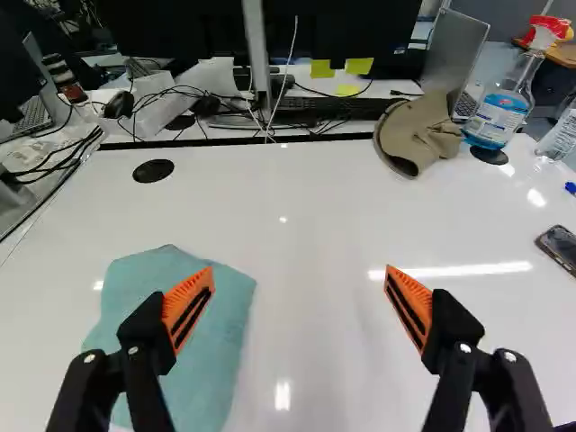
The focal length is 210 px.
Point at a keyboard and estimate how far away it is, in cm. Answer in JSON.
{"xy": [292, 108], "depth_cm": 61.5}
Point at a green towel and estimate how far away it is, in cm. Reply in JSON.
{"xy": [199, 384], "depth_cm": 23.7}
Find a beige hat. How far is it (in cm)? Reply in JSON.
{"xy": [417, 134], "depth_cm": 53.5}
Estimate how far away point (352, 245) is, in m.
0.369
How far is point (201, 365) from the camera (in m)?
0.249
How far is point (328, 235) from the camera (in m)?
0.383
